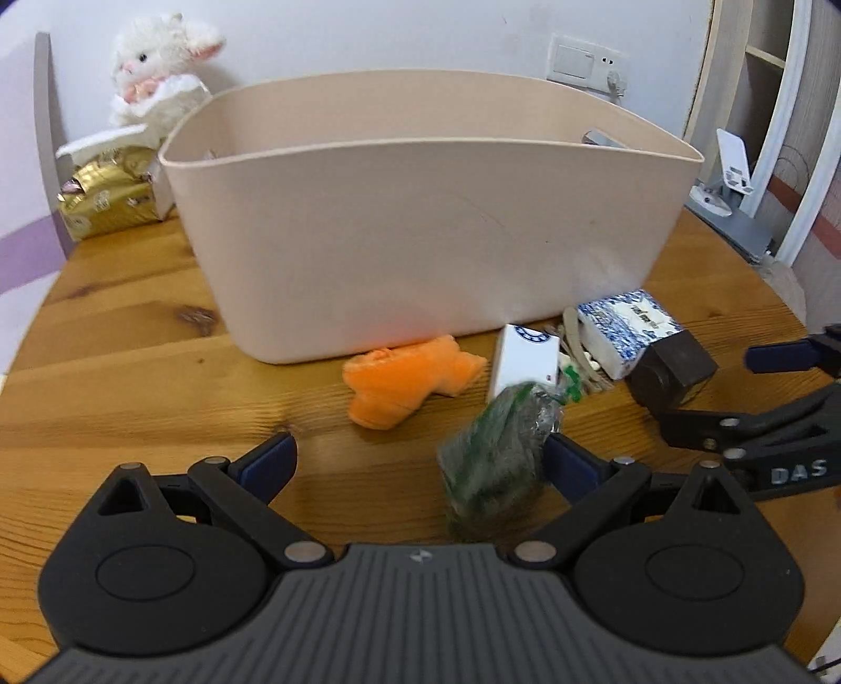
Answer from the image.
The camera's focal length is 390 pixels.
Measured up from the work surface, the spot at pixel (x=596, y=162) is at 110 mm.
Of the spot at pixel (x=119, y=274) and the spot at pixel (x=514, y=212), the spot at pixel (x=514, y=212) is higher.
